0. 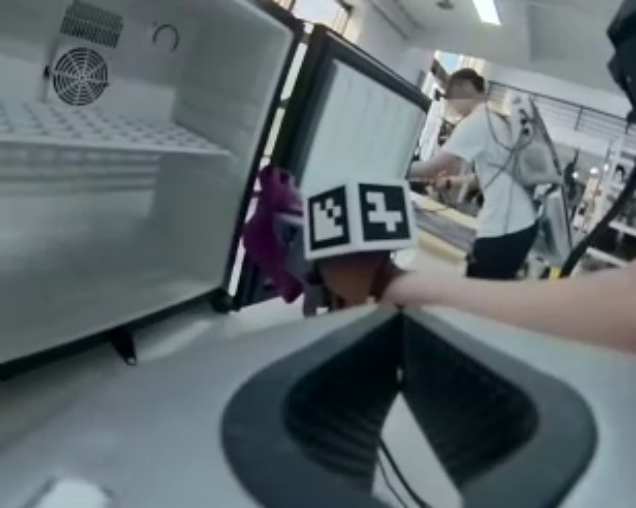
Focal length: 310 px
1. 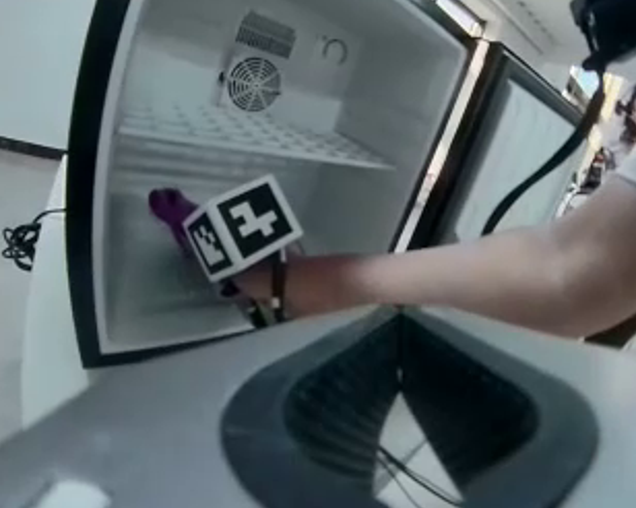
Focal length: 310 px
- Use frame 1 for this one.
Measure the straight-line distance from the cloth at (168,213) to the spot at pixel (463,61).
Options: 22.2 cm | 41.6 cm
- 41.6 cm
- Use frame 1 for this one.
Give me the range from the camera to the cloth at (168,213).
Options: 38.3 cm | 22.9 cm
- 38.3 cm
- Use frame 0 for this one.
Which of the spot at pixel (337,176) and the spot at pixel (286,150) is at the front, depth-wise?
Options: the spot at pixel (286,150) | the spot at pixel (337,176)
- the spot at pixel (286,150)
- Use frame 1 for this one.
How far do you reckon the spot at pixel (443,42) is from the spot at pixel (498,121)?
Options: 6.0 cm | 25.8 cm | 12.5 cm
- 12.5 cm
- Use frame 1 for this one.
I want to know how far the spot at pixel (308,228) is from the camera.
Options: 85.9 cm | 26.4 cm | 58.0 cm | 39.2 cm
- 58.0 cm
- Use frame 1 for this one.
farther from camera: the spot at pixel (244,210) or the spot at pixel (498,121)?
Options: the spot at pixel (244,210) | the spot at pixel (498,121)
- the spot at pixel (498,121)
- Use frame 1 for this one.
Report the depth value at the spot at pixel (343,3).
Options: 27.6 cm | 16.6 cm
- 27.6 cm
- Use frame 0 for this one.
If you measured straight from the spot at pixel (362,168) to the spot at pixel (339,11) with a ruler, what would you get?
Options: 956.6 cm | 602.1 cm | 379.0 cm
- 379.0 cm
